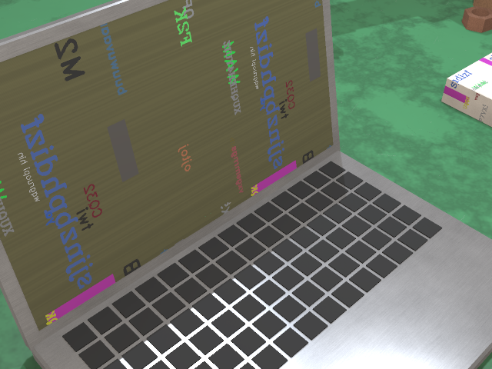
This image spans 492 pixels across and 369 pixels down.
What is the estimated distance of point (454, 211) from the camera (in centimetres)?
51.9

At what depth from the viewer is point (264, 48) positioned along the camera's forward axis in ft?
1.507

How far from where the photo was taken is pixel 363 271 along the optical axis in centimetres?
45.1

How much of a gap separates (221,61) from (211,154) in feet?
0.217

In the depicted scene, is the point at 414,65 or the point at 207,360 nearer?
the point at 207,360

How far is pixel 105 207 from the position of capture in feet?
1.335

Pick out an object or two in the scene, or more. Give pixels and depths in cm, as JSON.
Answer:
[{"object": "nut", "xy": [477, 19], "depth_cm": 74.9}]

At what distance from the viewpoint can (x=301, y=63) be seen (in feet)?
1.614

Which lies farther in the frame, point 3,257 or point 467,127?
point 467,127

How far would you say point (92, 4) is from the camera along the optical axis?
802 mm

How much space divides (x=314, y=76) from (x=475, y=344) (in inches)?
9.10

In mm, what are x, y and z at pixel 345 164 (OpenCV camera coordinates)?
(85, -17, 545)

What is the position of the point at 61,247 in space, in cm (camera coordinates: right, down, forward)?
(-11.3, 3.9, 39.3)

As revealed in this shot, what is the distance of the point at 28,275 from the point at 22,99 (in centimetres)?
10.7

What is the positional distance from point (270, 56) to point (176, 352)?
21.8cm

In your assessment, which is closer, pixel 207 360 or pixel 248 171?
pixel 207 360

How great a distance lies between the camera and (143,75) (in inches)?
15.58

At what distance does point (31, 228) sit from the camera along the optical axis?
14.76 inches
